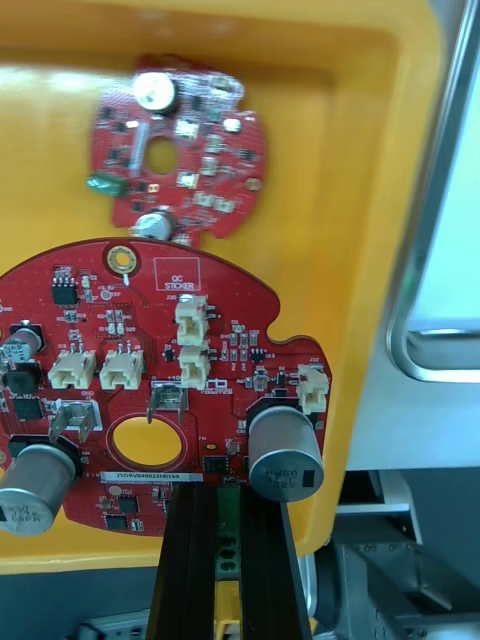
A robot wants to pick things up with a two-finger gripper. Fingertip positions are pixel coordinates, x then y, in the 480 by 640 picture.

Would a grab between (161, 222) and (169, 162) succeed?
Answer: No

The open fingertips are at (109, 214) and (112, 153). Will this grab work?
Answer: Yes

